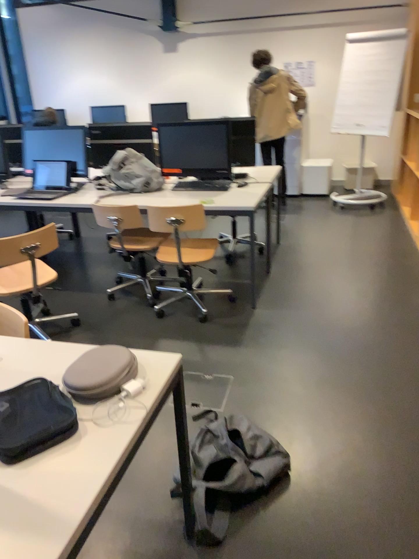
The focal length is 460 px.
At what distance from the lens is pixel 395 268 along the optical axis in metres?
3.69

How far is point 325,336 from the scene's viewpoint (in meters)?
2.80

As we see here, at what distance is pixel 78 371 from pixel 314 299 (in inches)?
91.0

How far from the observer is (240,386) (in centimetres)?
240

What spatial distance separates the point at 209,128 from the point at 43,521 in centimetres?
299

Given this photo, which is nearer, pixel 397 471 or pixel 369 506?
pixel 369 506

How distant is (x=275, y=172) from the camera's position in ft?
13.1

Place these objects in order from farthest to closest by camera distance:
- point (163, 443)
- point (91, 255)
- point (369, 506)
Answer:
1. point (91, 255)
2. point (163, 443)
3. point (369, 506)

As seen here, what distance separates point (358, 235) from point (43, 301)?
2.90 m

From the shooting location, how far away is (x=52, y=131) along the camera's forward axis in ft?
12.2

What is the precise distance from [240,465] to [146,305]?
172 cm

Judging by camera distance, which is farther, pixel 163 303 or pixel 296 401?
pixel 163 303

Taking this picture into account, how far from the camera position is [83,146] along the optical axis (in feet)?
13.0

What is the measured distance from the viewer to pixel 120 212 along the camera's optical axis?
10.3 ft

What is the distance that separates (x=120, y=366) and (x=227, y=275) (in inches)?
98.8

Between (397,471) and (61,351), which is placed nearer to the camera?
(61,351)

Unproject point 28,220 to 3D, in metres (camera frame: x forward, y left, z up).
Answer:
(4.41, 1.71, 0.50)

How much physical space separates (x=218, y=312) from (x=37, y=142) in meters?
2.02

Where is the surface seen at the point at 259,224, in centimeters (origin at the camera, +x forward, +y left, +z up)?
(332, -37, 35)

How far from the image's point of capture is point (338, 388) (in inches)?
91.9

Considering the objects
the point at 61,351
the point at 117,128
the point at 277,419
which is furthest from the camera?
the point at 117,128

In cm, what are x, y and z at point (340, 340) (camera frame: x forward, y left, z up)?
(274, -78, -40)

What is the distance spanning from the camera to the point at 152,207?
2.99 m
